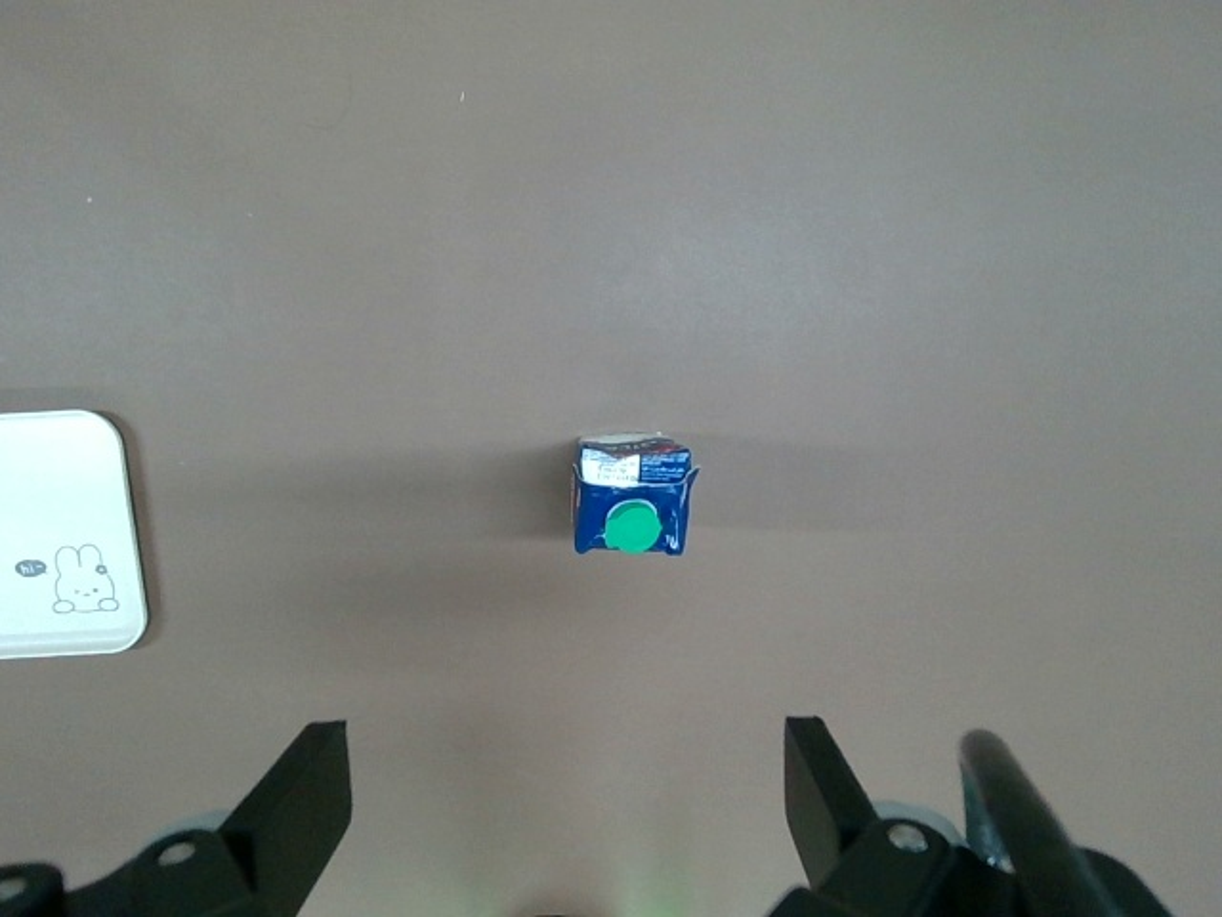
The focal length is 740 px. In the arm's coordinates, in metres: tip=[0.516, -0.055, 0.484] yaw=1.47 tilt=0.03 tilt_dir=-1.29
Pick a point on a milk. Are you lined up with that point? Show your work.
Milk: pixel (631, 497)
Where the gripper would land: (607, 500)
Gap right in the image ≈ 0.015 m
Gap up in the image ≈ 0.002 m
Image right, in the arm's axes = (cos(yaw), sin(yaw)) = (cos(1.47), sin(1.47)) = (0.101, 0.995)
Image up, in the arm's axes = (-sin(yaw), cos(yaw)) = (-0.995, 0.101)
Move = gap right × image right + gap up × image up = 0.015 × (0.101, 0.995) + 0.002 × (-0.995, 0.101) = (0.000, 0.015) m
Target = tip + move = (0.516, -0.055) + (0.000, 0.015) = (0.516, -0.040) m
Length of the move = √(0.000² + 0.015²) = 0.015 m
Lined up (within 0.02 m)? 0.015 < 0.02, so yes
